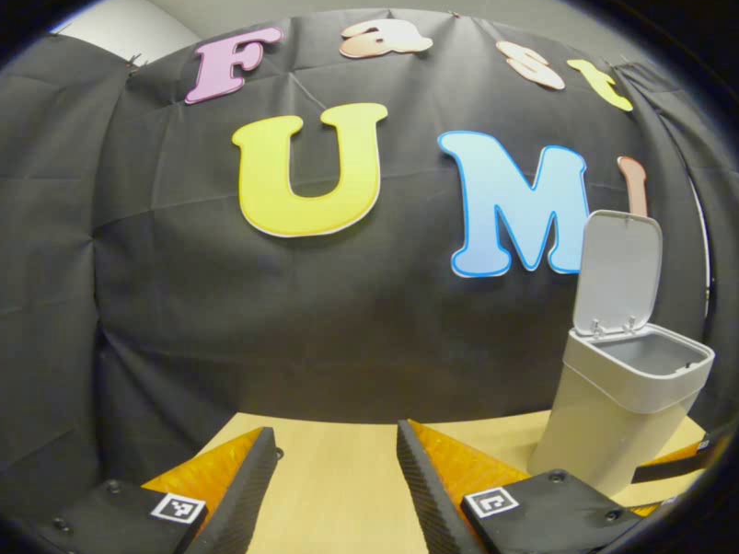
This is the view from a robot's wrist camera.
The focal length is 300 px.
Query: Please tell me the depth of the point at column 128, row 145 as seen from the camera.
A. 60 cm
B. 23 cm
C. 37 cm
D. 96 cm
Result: A. 60 cm
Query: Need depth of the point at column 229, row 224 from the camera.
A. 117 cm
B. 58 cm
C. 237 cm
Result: B. 58 cm
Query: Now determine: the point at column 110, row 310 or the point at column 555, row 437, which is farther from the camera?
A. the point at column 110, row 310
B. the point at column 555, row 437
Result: A. the point at column 110, row 310
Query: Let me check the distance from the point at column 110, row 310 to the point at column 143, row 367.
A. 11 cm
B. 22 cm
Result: B. 22 cm
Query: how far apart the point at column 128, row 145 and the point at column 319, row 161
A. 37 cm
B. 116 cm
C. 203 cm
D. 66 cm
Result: D. 66 cm
